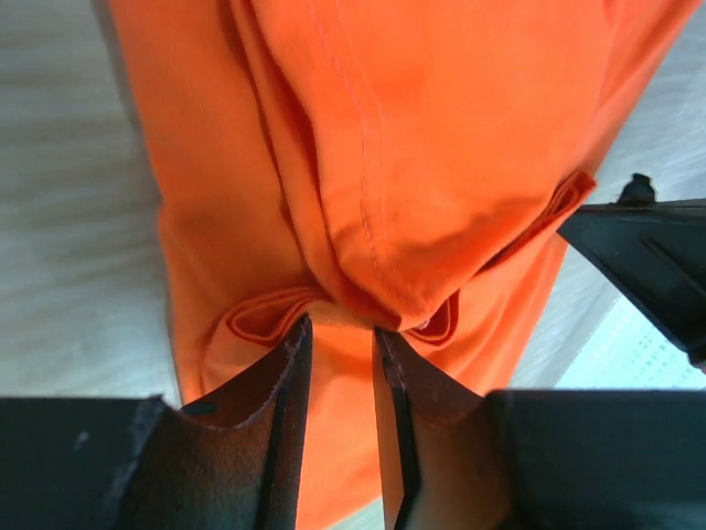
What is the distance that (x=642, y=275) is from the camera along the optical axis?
0.656 ft

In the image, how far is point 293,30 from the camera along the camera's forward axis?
9.2cm

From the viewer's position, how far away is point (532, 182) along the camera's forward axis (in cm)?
17.0

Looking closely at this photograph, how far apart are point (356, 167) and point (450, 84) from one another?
0.130ft

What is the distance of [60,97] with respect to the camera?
0.079 metres

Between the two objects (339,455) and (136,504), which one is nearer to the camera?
(136,504)

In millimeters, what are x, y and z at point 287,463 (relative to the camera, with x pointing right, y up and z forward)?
(-12, -35, 78)

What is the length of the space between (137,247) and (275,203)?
0.121 feet

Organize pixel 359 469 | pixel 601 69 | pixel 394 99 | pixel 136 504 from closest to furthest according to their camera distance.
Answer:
pixel 136 504 < pixel 394 99 < pixel 601 69 < pixel 359 469

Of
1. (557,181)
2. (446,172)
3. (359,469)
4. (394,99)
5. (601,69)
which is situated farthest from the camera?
(359,469)

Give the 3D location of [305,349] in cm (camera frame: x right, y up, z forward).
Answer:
(-1.3, -2.2, 11.7)

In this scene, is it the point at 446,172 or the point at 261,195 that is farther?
the point at 446,172

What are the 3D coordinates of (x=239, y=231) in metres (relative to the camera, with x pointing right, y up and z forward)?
(-0.031, 0.010, 0.119)

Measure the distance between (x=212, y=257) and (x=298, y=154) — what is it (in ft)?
0.122

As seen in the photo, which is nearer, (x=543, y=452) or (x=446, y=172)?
(x=543, y=452)

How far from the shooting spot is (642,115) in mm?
236

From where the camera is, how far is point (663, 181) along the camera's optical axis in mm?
326

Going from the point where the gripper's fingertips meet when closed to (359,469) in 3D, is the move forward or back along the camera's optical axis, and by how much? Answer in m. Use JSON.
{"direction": "forward", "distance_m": 0.068}

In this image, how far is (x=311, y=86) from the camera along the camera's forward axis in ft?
0.331

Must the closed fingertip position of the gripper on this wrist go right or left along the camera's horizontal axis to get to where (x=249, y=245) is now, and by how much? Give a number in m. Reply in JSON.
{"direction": "left", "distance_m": 0.026}

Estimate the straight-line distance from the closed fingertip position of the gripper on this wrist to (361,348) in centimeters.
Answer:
1.7

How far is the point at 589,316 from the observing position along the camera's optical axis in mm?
439

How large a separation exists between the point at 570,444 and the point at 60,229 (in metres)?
0.101

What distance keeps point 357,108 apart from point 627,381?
2.315 feet

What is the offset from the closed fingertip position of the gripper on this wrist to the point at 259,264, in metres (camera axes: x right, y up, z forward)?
(-0.024, 0.019, -0.022)

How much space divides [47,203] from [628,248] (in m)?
0.220

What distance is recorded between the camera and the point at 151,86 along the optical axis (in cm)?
8.9
